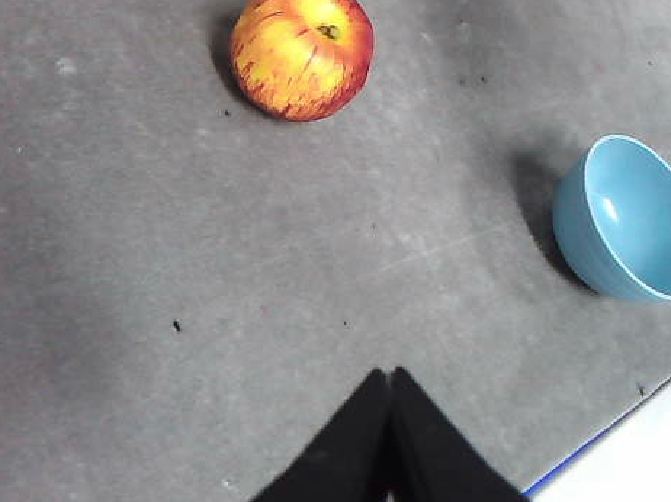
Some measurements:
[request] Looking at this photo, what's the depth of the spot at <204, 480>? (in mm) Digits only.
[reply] 293
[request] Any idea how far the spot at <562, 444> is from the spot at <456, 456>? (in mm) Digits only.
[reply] 345
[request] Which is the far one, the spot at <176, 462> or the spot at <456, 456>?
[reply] spot at <176, 462>
